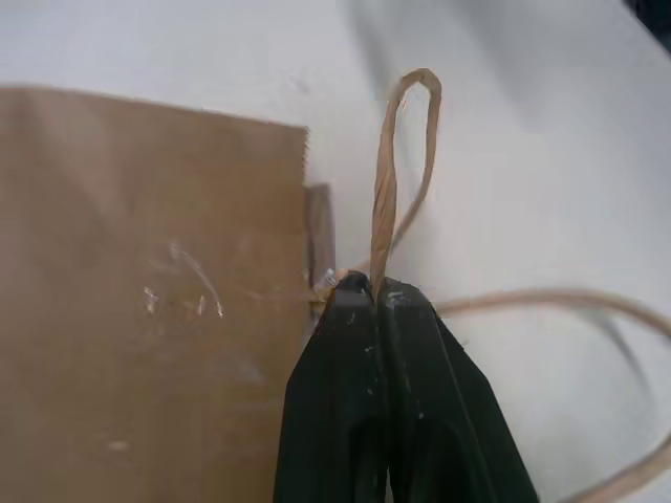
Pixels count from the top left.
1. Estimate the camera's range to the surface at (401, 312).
Roughly 7.4 centimetres.
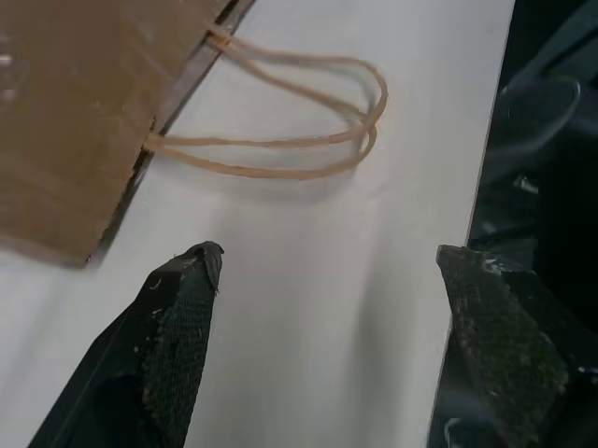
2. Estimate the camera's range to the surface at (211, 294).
Roughly 9.6 centimetres.
